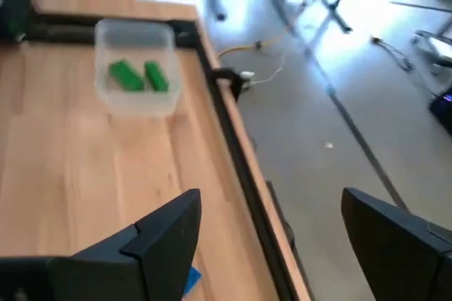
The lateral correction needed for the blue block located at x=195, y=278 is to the left.
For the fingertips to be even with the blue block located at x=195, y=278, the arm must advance 0.179 m.
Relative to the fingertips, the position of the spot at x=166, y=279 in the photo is lower.
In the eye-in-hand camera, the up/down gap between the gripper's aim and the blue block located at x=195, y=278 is 0.223 m down.
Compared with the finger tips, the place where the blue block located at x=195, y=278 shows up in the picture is lower.
